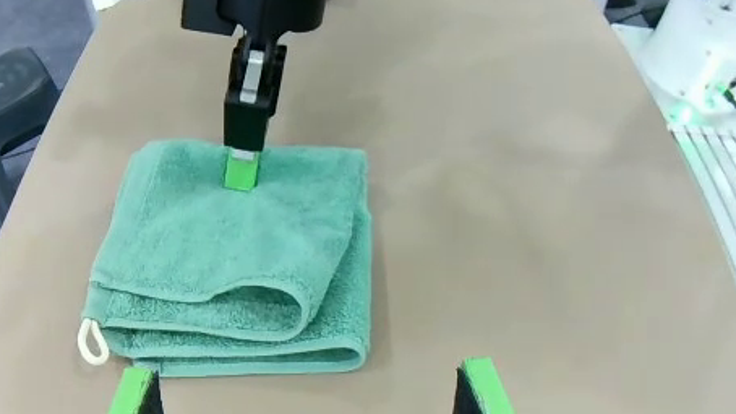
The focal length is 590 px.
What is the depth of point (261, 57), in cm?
35.0
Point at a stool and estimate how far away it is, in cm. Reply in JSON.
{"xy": [5, 99], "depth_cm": 129.4}
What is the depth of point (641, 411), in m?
0.329
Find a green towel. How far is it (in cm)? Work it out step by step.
Pixel: (218, 281)
Edge pixels: (98, 258), (370, 258)
Size in pixels = 370 - 98 = 272 px
Physical size: about 18.6 cm
Depth = focal length * physical size / size in pixels = 590 * 18.6 / 272 = 40.3 cm
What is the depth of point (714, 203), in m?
0.613
